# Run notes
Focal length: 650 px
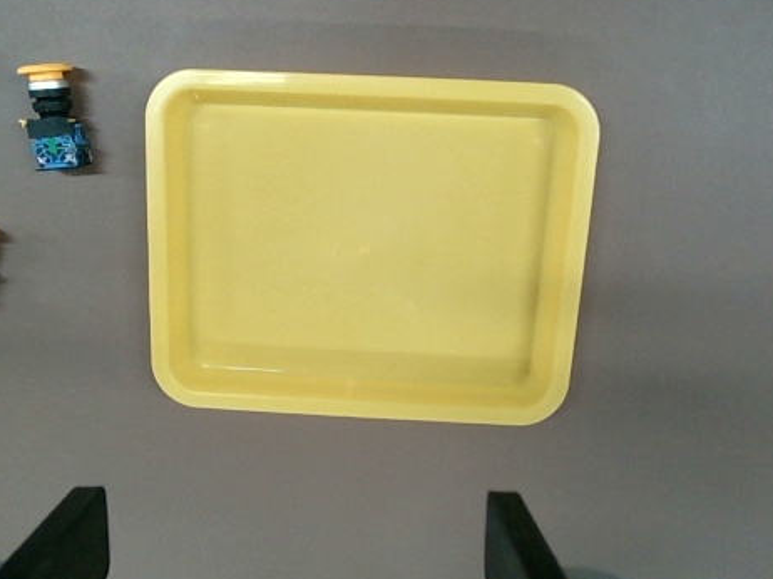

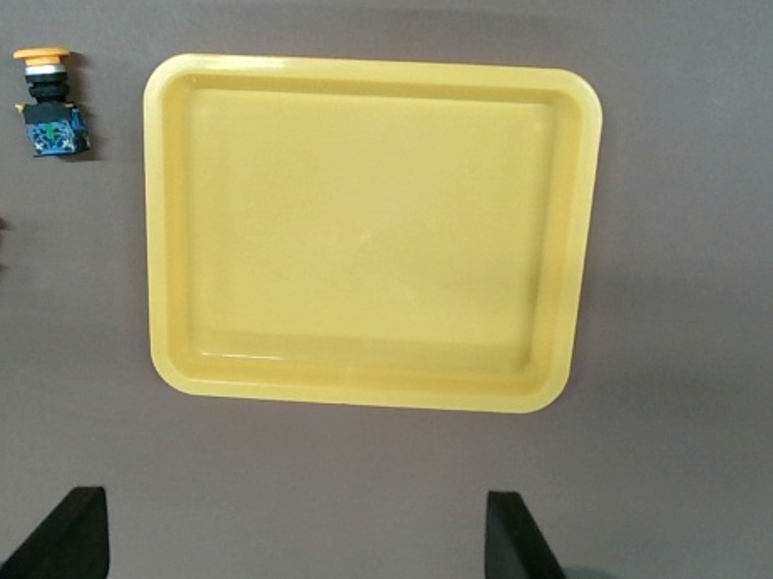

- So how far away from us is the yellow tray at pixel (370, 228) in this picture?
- 51.9cm
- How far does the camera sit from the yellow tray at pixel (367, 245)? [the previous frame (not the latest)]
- 52.3cm
